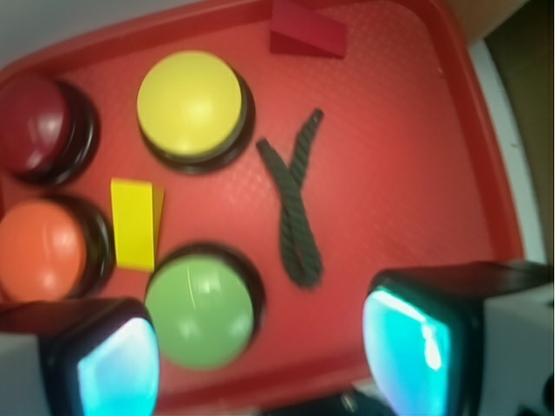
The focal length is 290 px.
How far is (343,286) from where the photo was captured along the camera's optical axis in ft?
0.709

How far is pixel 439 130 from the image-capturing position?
222mm

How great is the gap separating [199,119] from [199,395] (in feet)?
0.664

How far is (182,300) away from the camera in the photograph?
0.185 metres

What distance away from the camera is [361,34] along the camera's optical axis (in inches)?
8.93

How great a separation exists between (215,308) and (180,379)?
0.258ft

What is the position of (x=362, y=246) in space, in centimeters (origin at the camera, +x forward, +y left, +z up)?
(21.7, -7.6, -2.6)

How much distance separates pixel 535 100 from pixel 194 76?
0.275 m

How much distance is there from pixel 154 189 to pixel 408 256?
0.197m

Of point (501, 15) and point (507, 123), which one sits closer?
point (501, 15)

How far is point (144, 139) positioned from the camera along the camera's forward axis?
20.9 cm

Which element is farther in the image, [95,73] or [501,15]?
[95,73]

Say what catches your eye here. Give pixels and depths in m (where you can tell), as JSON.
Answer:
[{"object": "rope", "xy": [295, 212]}, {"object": "green button", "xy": [201, 307], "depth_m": 0.185}, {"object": "yellow button", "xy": [191, 105], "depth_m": 0.190}]

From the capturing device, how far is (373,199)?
0.718 feet

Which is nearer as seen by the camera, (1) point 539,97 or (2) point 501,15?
(2) point 501,15

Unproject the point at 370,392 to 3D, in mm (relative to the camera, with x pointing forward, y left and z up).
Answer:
(205, -80, -135)

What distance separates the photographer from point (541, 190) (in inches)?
8.96

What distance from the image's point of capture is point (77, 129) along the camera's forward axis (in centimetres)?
20.4
